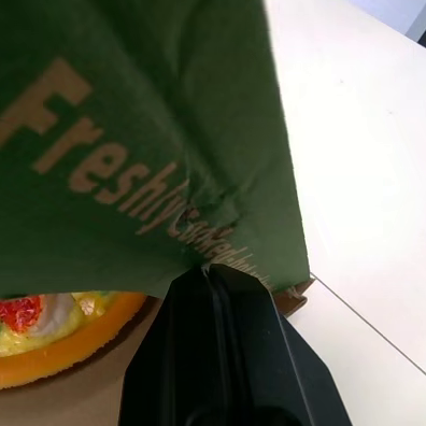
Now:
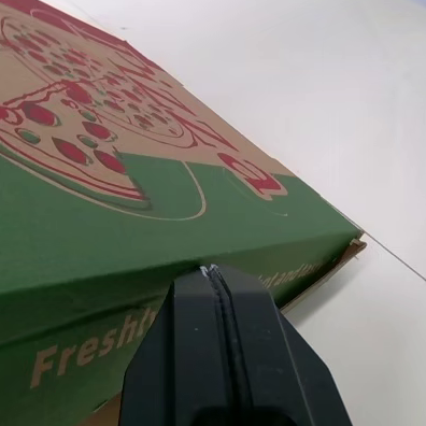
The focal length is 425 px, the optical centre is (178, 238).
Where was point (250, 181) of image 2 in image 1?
hidden
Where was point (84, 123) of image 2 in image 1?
out of view
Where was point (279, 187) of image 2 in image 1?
hidden
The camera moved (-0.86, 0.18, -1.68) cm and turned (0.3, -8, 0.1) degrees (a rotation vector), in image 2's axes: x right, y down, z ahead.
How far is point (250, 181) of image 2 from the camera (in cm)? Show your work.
In image 1: hidden, so can't triangulate
Estimated depth: about 18.0 cm
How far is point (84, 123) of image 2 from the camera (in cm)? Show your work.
In image 1: out of view, so can't triangulate
Estimated depth: about 13.5 cm
